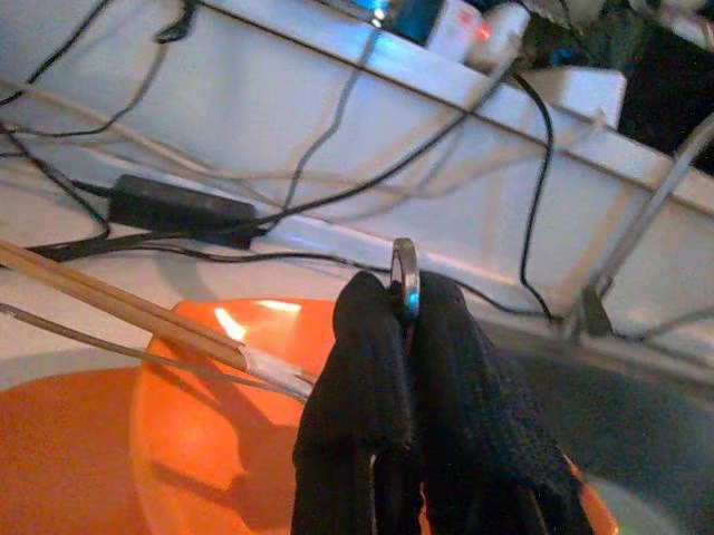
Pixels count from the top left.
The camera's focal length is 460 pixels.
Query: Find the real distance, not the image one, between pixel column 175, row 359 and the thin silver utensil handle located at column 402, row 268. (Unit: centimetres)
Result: Just about 12.6 cm.
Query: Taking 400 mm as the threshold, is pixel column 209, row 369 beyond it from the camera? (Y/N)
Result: N.
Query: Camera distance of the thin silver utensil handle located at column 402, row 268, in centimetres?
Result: 8.7 cm.
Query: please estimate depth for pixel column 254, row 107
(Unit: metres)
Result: Depth: 0.455 m.
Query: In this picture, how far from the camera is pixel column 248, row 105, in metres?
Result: I'd estimate 0.453 m.
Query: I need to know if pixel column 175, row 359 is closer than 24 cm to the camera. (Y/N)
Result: Y.
